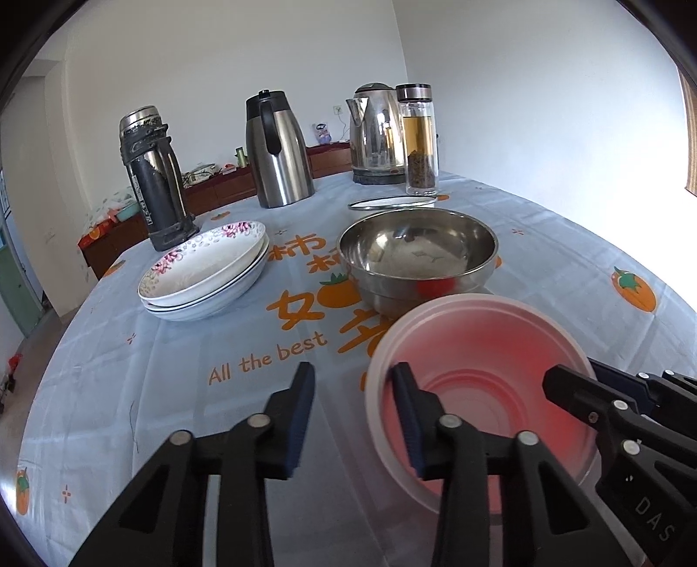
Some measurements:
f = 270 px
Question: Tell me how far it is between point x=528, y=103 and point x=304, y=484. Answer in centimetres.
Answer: 196

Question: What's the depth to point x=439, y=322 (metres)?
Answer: 0.14

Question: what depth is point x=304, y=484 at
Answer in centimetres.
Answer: 12

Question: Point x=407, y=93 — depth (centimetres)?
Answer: 36

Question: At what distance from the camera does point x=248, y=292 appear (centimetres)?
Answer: 28

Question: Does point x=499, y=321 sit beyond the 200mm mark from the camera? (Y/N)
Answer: N

